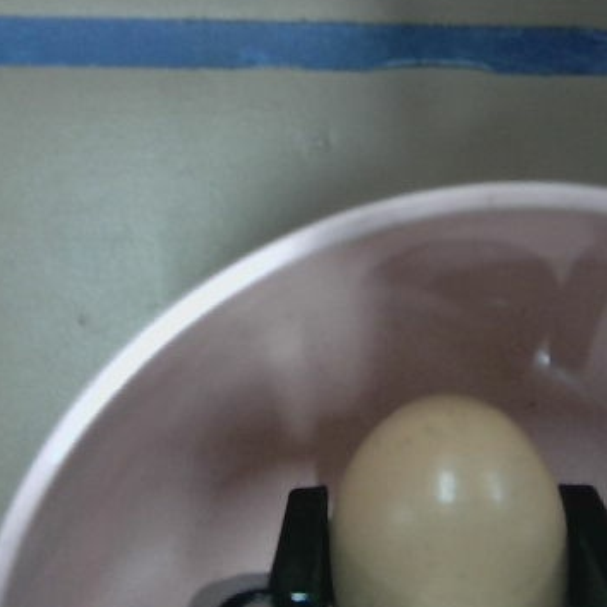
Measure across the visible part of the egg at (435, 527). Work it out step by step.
Physical span ≈ 4.1 cm
Edge pixels: (331, 527), (564, 527)
Span in the image = 564 − 331 = 233 px
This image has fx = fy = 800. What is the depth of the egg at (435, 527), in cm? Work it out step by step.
Depth = focal length × physical span ÷ span in the image = 800 × 4.1 ÷ 233 = 14.1 cm
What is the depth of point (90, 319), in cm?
16.9
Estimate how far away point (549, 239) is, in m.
0.160
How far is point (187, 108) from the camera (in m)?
0.165
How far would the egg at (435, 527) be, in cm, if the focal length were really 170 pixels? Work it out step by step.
Depth = focal length × physical span ÷ span in the image = 170 × 4.1 ÷ 233 = 3.0 cm
